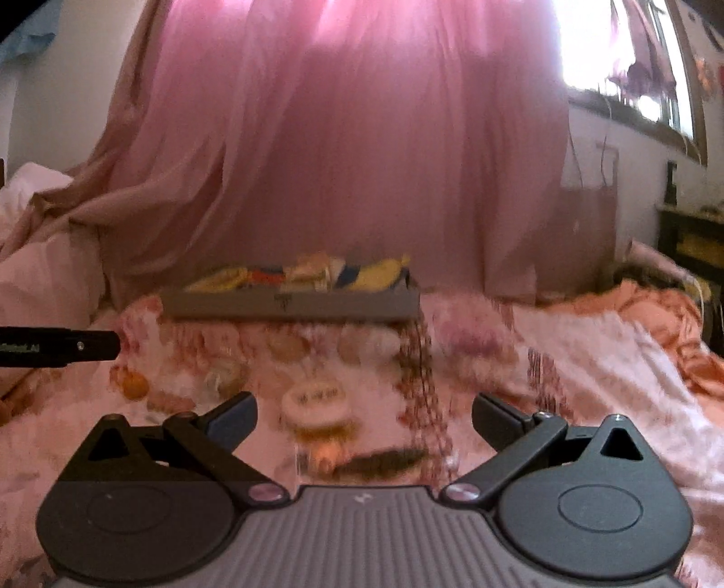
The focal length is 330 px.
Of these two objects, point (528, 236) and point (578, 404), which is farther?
point (528, 236)

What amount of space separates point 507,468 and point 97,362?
55.7 cm

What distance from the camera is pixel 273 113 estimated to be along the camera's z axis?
590 mm

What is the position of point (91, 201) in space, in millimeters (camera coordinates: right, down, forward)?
(-458, -189, 397)

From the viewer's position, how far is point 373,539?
0.146ft

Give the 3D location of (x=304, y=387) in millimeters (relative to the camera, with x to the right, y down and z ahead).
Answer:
(-66, 80, 358)

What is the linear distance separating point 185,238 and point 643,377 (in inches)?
31.70

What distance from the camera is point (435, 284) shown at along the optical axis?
725mm

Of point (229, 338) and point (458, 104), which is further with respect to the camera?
point (458, 104)

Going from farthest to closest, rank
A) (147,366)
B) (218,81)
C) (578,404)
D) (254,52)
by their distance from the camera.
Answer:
1. (218,81)
2. (254,52)
3. (147,366)
4. (578,404)

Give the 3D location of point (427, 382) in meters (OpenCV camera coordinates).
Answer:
(0.078, 0.084, 0.404)

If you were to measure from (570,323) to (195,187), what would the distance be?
2.368 ft

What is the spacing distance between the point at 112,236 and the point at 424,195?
624 millimetres

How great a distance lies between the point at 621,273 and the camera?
2.244ft

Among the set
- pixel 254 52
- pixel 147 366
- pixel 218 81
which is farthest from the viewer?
pixel 218 81

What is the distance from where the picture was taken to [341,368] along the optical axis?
41.5 cm

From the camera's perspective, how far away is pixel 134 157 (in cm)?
51.7

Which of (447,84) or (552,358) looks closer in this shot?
(552,358)

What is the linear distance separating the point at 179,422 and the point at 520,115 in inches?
30.77

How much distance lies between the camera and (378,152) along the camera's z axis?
1.976ft

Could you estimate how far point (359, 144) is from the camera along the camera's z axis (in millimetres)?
598

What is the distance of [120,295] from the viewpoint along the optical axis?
50.7 centimetres

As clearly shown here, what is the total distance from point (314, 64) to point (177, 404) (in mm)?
699
